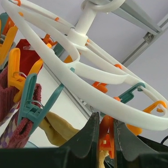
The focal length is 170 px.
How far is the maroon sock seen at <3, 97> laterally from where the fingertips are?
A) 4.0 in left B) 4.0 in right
A
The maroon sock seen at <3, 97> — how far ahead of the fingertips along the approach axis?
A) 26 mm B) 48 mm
A
